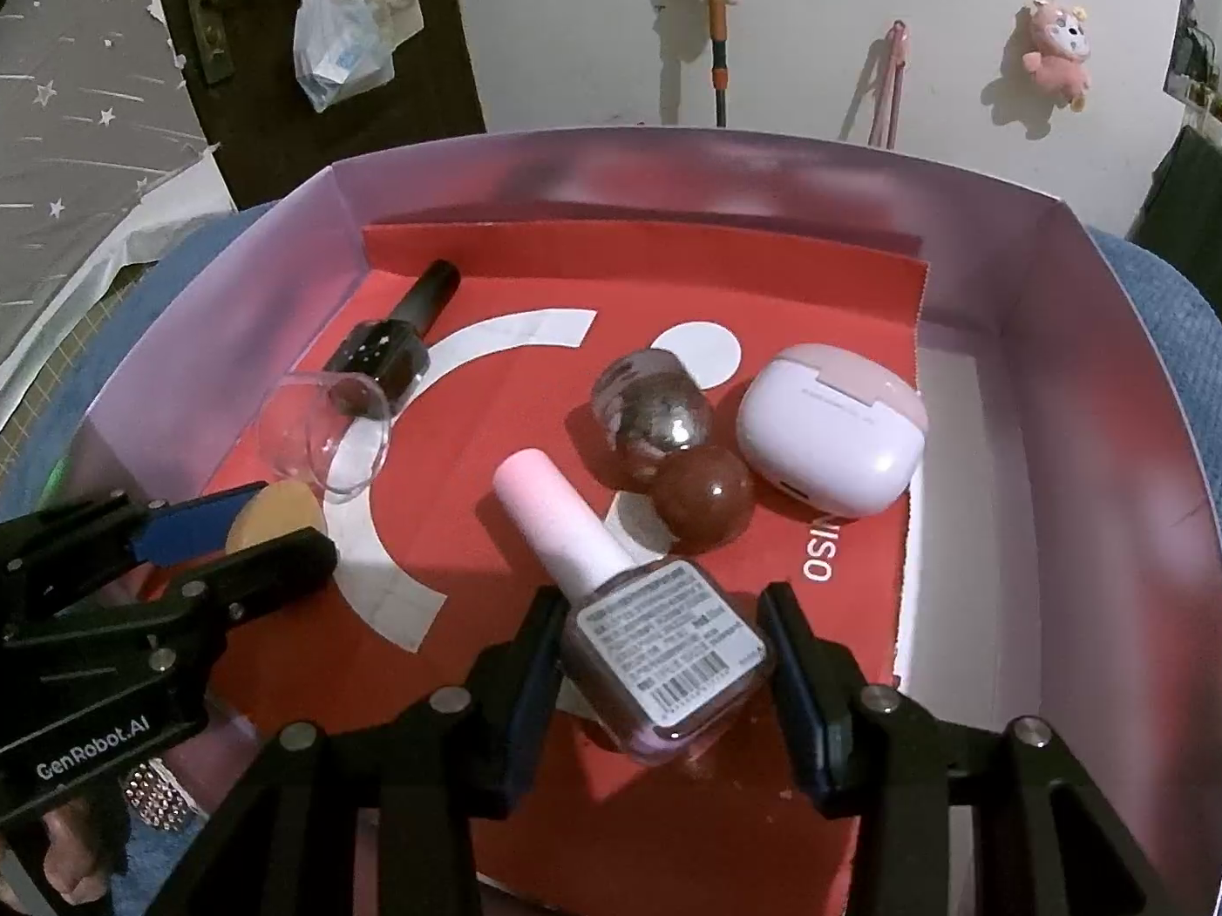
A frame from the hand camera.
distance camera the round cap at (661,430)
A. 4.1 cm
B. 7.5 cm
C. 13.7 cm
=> C. 13.7 cm
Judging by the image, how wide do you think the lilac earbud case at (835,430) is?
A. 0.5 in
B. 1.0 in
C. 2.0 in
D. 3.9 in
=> C. 2.0 in
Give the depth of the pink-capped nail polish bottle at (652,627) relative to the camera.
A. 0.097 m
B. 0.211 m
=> A. 0.097 m
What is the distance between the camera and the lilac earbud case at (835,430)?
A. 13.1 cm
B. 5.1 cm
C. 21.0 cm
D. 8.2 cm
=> A. 13.1 cm
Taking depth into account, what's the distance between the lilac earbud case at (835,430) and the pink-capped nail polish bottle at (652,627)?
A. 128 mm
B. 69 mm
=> B. 69 mm
